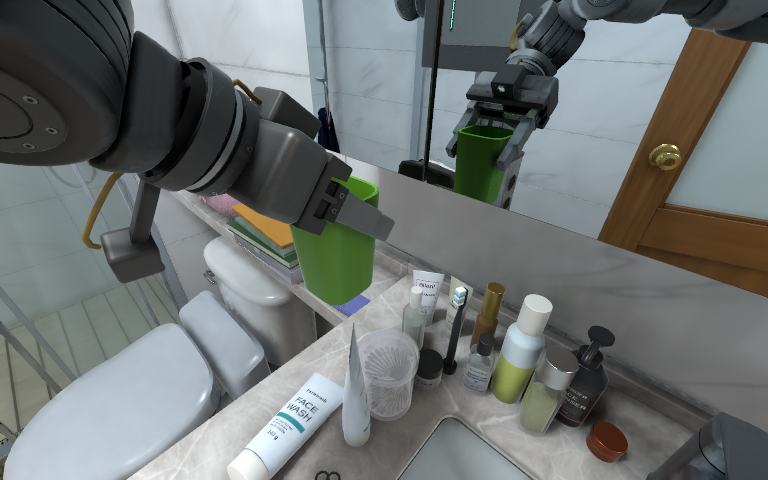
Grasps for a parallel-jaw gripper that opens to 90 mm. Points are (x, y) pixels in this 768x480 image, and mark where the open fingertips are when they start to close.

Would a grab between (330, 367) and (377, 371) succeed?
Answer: Yes

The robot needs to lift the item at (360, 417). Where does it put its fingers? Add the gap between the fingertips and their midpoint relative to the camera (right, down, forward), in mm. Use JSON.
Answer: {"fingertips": [[332, 384], [369, 355]], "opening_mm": 45, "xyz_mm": [-31, 125, 306]}

